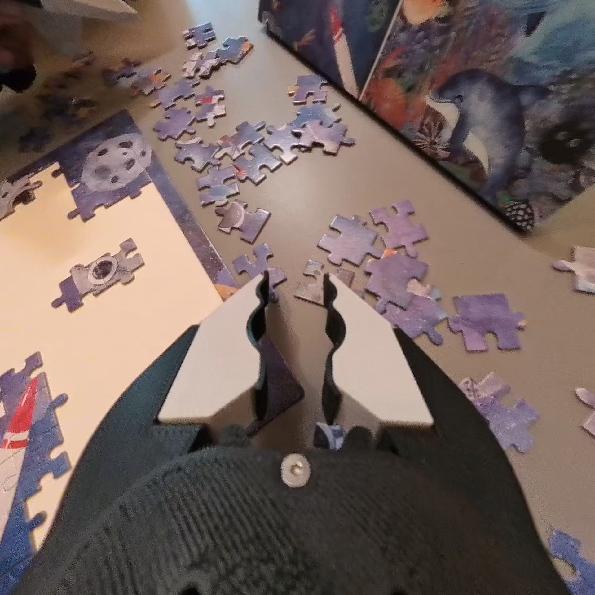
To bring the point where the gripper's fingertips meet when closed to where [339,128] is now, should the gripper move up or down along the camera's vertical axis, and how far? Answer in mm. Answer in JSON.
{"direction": "up", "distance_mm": 117}

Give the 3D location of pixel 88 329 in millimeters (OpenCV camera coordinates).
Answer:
(-145, 22, 173)

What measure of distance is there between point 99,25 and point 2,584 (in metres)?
0.494

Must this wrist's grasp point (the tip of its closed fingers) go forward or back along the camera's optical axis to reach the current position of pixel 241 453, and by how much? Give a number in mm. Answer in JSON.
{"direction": "back", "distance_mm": 100}

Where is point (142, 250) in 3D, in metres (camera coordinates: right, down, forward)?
(-0.116, -0.035, 0.187)

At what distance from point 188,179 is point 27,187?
0.502 ft

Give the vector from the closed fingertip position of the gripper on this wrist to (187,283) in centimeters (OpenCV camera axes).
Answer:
(-7.6, 0.5, 2.1)

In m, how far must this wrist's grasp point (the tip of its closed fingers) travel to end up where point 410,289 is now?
0.069

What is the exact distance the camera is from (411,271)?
15.5 centimetres

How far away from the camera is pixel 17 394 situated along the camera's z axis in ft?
0.542

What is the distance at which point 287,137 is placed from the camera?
19.9 centimetres

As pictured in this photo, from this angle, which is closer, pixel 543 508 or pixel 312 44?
pixel 543 508

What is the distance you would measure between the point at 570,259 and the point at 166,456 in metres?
0.215

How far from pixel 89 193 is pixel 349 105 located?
0.228 meters

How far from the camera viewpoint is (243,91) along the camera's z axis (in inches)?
8.78

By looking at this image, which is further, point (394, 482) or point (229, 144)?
point (229, 144)

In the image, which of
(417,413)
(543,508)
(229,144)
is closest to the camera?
(417,413)

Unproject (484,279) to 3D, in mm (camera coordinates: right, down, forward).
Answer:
(111, -11, 148)

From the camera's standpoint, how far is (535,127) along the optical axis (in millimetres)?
130

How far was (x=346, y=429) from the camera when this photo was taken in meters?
0.075

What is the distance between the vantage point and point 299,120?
0.202m

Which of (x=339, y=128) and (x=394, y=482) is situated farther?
(x=339, y=128)

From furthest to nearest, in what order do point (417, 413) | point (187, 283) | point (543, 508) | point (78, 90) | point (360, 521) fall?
point (78, 90), point (187, 283), point (543, 508), point (417, 413), point (360, 521)

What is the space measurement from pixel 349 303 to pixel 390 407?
4.8 centimetres

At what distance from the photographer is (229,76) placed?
23.2 centimetres

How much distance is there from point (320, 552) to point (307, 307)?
0.122 meters

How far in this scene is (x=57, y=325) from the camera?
177 millimetres
